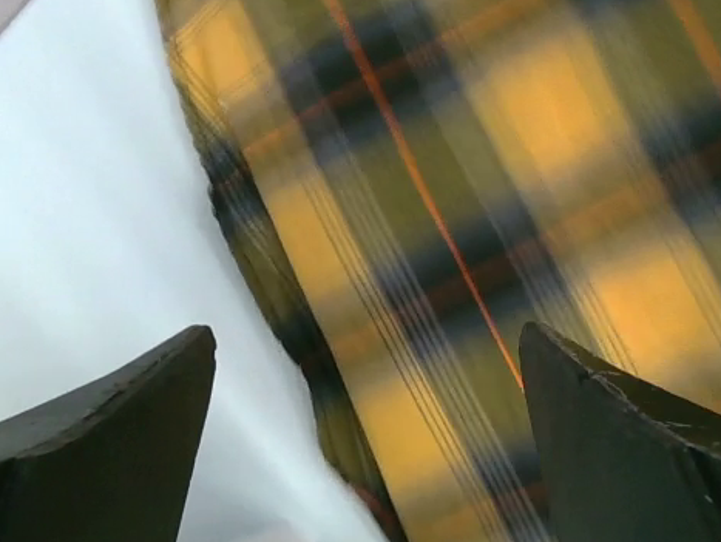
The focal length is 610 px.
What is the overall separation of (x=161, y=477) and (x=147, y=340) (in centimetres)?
23.4

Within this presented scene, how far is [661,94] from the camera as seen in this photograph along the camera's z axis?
9.86 inches

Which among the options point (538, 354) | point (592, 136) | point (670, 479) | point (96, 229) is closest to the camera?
point (670, 479)

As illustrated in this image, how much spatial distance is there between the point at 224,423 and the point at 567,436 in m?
0.246

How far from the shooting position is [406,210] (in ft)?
0.915

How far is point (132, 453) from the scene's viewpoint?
0.099m

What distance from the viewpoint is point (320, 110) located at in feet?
0.927

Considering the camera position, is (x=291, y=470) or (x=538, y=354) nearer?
(x=538, y=354)

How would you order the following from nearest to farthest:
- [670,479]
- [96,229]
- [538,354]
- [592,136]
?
1. [670,479]
2. [538,354]
3. [592,136]
4. [96,229]

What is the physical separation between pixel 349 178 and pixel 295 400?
11.9 centimetres

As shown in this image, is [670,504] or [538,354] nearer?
[670,504]

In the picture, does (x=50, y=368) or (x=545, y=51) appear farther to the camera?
(x=50, y=368)

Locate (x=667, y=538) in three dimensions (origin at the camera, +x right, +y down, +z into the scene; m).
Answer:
(0.040, 0.034, 0.076)

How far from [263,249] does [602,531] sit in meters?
0.233

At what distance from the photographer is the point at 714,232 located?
0.829ft

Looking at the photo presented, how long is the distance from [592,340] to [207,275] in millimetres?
194

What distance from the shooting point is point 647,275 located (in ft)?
0.852

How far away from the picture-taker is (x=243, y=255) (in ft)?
1.017

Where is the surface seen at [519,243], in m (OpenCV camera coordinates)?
(0.072, -0.013, 0.271)

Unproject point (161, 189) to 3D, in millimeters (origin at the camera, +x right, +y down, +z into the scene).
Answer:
(-106, -44, 318)

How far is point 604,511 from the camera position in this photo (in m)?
0.096

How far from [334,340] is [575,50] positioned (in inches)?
6.81

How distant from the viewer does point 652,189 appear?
255 millimetres
